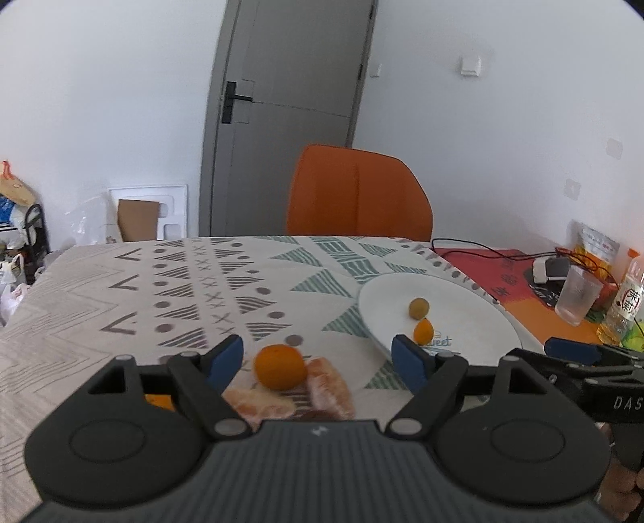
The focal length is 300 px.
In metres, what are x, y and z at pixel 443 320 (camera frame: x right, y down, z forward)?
(0.159, 0.066, 0.356)

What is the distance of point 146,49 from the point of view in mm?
1005

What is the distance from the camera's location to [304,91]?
1458 mm

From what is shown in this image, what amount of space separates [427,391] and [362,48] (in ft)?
6.335

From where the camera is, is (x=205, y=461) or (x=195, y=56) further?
(x=195, y=56)

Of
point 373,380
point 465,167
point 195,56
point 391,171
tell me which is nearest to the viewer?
point 373,380

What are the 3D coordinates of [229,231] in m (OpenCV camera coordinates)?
(-0.522, -0.214, 1.676)

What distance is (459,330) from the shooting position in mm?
344

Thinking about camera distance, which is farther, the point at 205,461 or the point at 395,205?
the point at 395,205

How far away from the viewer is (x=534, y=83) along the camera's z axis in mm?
648

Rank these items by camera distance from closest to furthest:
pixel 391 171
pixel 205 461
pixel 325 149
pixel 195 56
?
pixel 205 461, pixel 325 149, pixel 391 171, pixel 195 56

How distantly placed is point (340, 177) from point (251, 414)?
0.710 metres

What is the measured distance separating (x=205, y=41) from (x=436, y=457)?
1713 mm

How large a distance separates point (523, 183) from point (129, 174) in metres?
1.755

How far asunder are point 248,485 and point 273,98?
1688mm

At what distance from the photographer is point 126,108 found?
1124mm

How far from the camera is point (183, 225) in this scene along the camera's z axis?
1516mm

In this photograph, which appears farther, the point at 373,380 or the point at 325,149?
the point at 325,149

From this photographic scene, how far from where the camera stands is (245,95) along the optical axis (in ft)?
4.420

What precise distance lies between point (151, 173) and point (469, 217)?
1517 mm

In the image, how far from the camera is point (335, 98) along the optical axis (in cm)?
154.2

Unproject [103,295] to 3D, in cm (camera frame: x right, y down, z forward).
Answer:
(-25.8, 3.1, 28.9)

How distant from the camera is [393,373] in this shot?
0.885 ft
